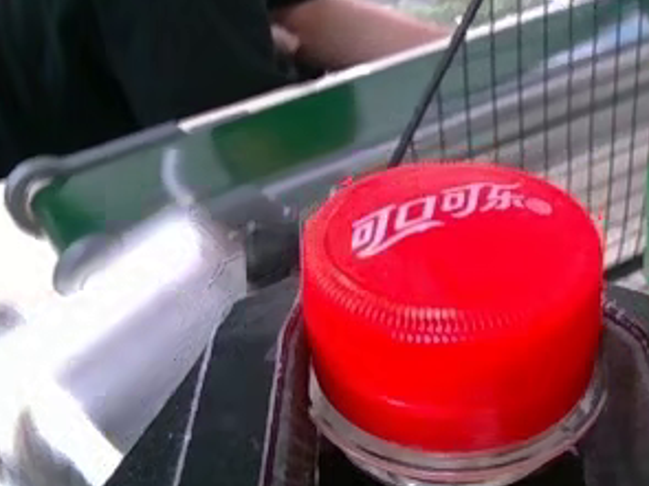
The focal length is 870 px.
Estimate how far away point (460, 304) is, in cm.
7.3
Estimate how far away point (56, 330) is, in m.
0.115
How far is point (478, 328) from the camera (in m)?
0.071
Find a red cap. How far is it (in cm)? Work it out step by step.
Position in the image: (449, 300)
Edge pixels: (304, 308), (601, 308)
Size in the image = 601 - 304 = 297 px
True size: about 2.7 cm
Distance = focal length * true size / size in the image = 870 * 2.7 / 297 = 7.9 cm
